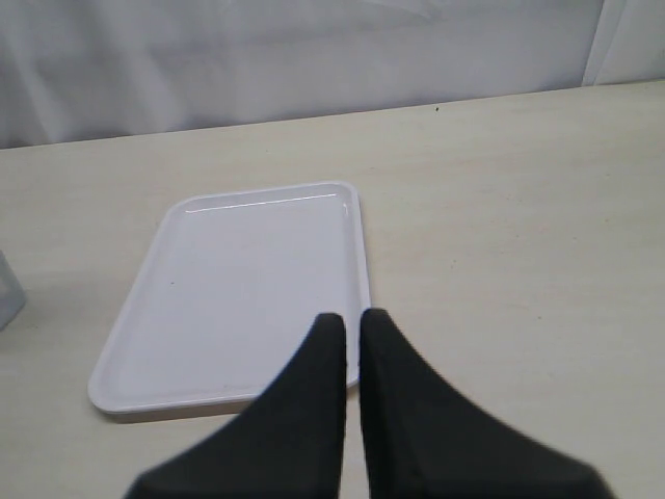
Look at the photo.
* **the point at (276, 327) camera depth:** 36.9 cm
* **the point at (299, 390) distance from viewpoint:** 8.0 cm
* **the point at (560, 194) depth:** 46.5 cm
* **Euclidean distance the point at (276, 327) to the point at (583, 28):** 53.7 cm
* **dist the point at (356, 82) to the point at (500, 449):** 66.7 cm
